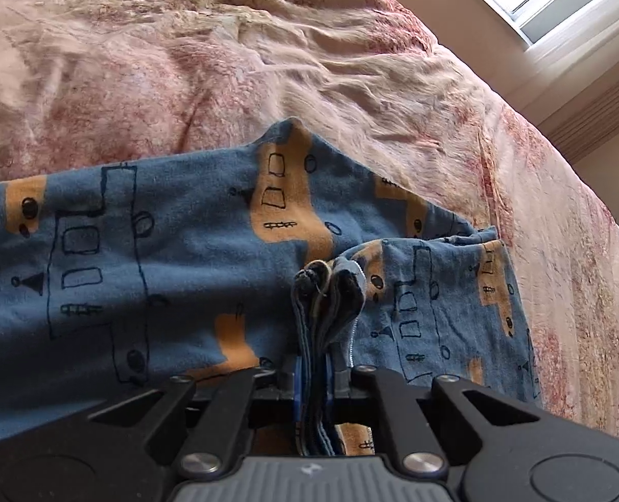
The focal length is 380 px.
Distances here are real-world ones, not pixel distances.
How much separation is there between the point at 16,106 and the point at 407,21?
1.418 ft

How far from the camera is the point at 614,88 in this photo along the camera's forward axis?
1.174 metres

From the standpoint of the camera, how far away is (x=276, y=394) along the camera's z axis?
0.314 feet

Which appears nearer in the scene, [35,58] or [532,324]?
[35,58]

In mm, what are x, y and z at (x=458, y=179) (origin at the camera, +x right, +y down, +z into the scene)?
(131, -63, 313)

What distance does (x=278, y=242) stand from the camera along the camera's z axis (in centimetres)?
17.0

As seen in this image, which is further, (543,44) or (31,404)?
(543,44)

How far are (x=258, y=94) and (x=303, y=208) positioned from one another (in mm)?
79

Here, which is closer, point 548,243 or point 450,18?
point 548,243

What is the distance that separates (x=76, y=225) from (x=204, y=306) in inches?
2.36

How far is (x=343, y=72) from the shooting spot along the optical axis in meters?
0.298

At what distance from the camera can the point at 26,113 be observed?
12.9 centimetres

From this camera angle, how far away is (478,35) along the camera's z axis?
132.3cm

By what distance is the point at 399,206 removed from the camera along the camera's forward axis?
9.37 inches

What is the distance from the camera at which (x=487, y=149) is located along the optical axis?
0.374 metres

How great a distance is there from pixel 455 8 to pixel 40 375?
1.717 m

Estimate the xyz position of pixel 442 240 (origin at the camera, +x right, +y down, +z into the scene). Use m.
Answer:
(0.090, -0.007, 0.247)

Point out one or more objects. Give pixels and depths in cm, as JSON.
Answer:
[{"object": "wrinkled pink floral bedspread", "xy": [207, 61], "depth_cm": 20.2}]
